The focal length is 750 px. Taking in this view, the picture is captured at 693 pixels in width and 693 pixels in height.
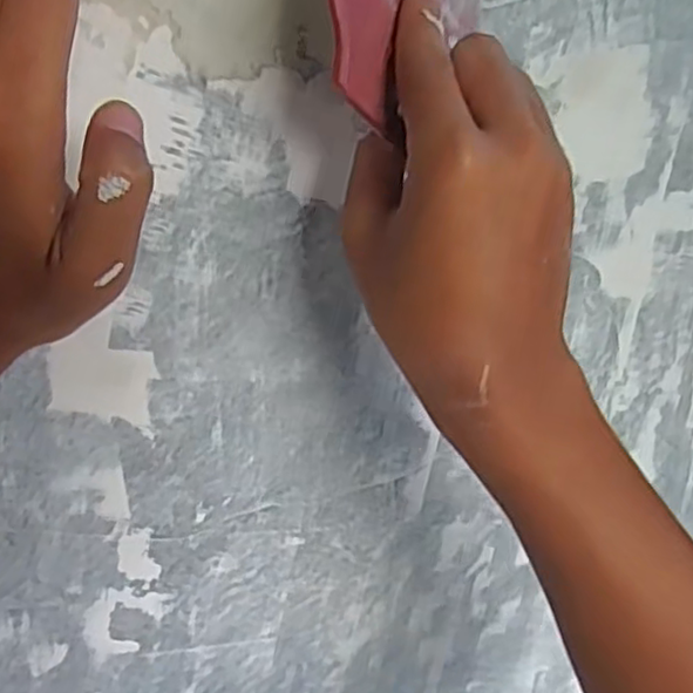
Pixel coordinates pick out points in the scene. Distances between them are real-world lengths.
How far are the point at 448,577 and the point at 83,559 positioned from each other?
22.4 centimetres

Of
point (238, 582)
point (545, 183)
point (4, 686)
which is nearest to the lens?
point (545, 183)

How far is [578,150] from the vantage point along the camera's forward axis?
15.93 inches

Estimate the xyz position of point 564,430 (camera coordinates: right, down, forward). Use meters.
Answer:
(0.075, 0.029, 0.264)

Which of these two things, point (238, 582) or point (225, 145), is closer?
point (225, 145)

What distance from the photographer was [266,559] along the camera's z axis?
0.381 metres

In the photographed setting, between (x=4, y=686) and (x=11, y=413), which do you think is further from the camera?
(x=4, y=686)

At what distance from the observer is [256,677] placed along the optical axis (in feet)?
1.317

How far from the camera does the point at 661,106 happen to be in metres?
0.425

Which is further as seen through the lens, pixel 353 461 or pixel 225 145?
pixel 353 461

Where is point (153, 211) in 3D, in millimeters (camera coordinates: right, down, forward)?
(-78, -54, 300)

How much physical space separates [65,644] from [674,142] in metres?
0.416

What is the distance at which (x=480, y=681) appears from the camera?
0.503 m

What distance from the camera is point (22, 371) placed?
0.291m

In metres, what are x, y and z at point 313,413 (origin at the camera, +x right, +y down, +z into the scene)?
(-0.017, 0.033, 0.369)

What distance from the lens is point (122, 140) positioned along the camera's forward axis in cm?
21.7

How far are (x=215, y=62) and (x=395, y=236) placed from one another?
0.108 m

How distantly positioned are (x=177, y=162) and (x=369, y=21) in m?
0.093

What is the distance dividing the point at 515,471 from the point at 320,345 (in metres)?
0.128

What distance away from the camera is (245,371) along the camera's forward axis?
1.126 ft

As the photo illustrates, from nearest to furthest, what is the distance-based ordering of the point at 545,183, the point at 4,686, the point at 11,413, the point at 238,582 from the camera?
the point at 545,183 < the point at 11,413 < the point at 4,686 < the point at 238,582

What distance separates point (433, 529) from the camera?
43.9 centimetres
